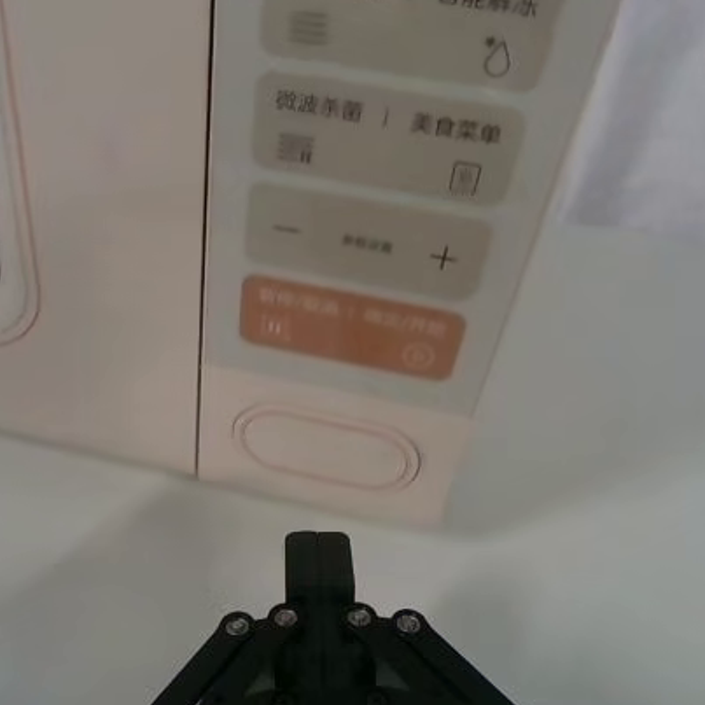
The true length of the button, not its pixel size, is 5.6 centimeters.
